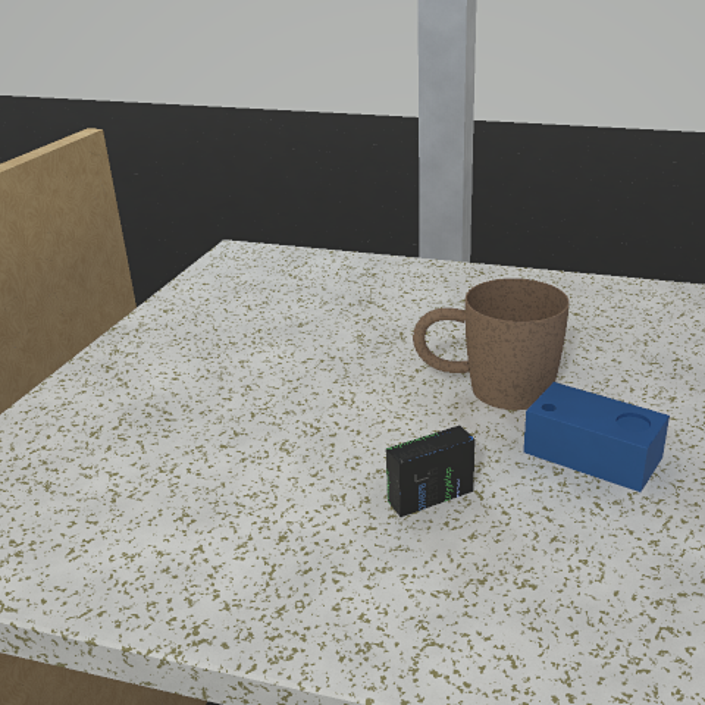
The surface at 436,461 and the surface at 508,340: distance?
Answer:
12.7 cm
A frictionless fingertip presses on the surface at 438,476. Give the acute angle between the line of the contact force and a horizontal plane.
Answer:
0°
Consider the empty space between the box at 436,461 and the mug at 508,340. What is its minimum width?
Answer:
9.0 cm
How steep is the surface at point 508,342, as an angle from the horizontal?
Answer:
88°
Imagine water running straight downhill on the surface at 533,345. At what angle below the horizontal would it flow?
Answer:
87°
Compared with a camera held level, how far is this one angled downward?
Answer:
29°
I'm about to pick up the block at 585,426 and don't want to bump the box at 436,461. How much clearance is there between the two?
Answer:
5.6 cm
